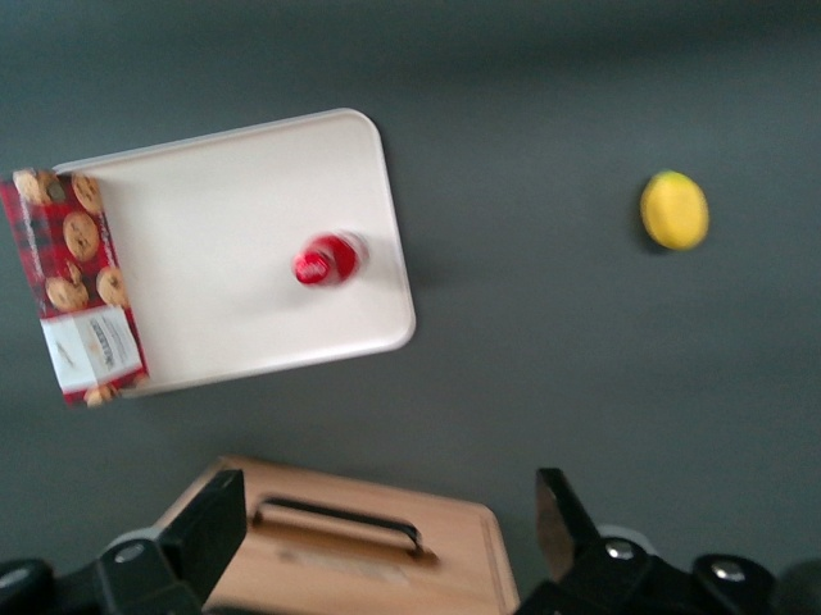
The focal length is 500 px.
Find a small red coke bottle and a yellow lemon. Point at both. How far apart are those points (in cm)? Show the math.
Small red coke bottle: at (329, 259), depth ≈ 43.6 cm
Yellow lemon: at (674, 209), depth ≈ 49.7 cm
Offset in the image plane ≈ 34.2 cm
Depth offset = 49.7 - 43.6 = 6.1 cm
Straight-line distance = √(offset in the image plane² + depth offset²) = √(34.2² + 6.1²) = 34.7 cm
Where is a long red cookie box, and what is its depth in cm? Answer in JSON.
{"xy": [75, 288], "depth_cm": 48.1}
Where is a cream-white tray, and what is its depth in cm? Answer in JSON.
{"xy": [217, 204], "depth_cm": 54.9}
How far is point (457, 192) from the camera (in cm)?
54.9
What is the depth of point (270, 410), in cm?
58.4
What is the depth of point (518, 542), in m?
0.619
